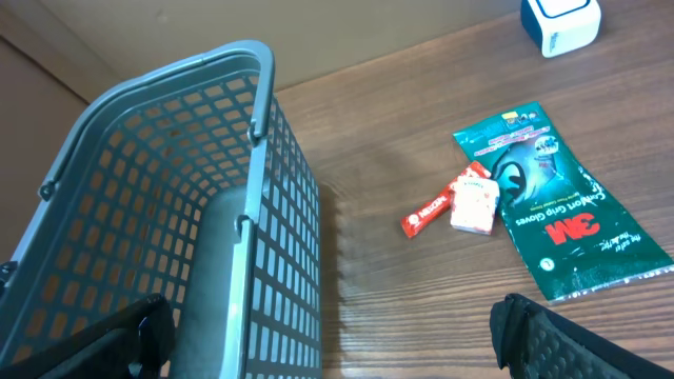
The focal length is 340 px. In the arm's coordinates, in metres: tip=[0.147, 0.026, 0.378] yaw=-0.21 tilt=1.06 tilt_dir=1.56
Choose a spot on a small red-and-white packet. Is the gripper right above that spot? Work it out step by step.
Small red-and-white packet: pixel (476, 196)
Spot straight below the gripper: below the image
Error right in the image ≈ 0.082 m
Error up in the image ≈ 0.228 m
Image right, in the arm's axes = (cos(yaw), sin(yaw)) = (cos(-0.21), sin(-0.21)) = (0.978, -0.208)
Image up, in the arm's axes = (-sin(yaw), cos(yaw)) = (0.208, 0.978)
Move = error right × image right + error up × image up = 0.082 × (0.978, -0.208) + 0.228 × (0.208, 0.978) = (0.128, 0.206) m
Target = tip + move = (0.147, 0.026) + (0.128, 0.206) = (0.275, 0.232) m
Distance to move = √(0.128² + 0.206²) = 0.243 m
Lined up (within 0.02 m)? 0.243 ≥ 0.02, so no
